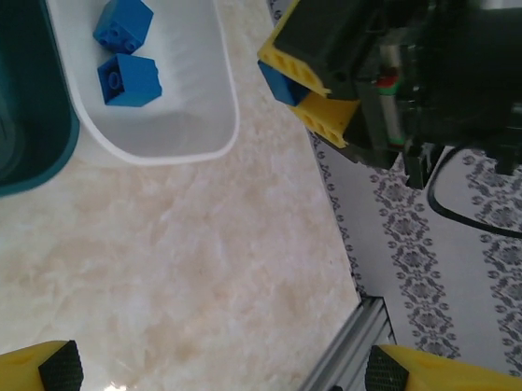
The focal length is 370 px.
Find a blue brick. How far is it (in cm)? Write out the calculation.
Position in the image: (128, 76)
Edges: (100, 86), (158, 74)
Apparent span = √((158 − 100)² + (86 − 74)²) = 59 px
Physical span ≈ 5.0 cm
Depth = focal length × physical span ÷ apparent span = 370 × 5.0 ÷ 59 = 31.4 cm
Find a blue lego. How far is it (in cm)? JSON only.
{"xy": [124, 22], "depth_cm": 29.5}
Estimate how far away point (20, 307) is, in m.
0.255
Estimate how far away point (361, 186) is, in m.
0.613
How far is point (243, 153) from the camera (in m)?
0.440
